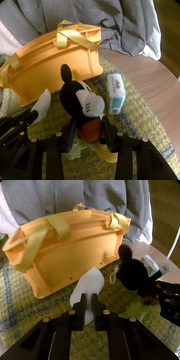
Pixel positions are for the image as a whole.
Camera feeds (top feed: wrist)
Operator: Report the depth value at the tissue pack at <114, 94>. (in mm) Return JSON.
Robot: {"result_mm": 124}
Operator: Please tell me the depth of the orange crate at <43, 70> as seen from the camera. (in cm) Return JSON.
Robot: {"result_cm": 17.8}
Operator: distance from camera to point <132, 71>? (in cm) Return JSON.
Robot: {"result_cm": 26.2}
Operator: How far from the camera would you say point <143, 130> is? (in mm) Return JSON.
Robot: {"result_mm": 139}
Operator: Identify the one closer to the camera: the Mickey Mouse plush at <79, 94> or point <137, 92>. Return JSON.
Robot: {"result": "Mickey Mouse plush at <79, 94>"}
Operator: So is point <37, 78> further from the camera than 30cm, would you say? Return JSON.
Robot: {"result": false}
